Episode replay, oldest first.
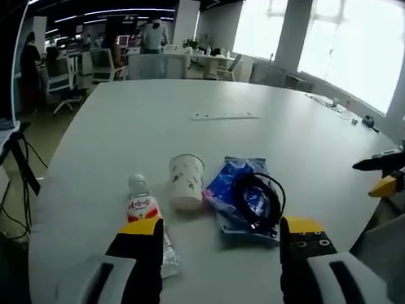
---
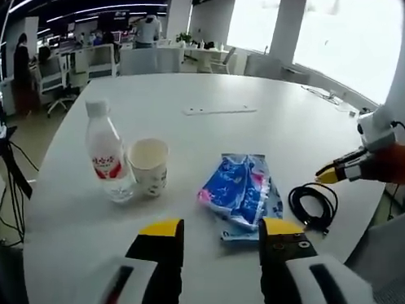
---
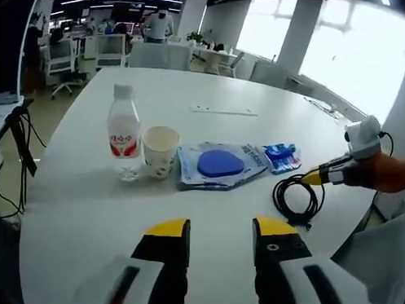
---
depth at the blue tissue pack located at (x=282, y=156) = 17.3 in
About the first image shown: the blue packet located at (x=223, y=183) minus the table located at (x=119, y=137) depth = -4.4 in
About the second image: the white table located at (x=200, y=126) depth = 19.8 in
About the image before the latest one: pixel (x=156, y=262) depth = 2.7 in
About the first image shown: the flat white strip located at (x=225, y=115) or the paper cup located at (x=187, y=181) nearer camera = the paper cup
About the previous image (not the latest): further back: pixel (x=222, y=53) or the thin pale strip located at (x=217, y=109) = pixel (x=222, y=53)
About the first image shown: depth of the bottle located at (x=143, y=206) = 8.6 in
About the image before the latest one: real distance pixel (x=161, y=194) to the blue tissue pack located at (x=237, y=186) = 5.3 in
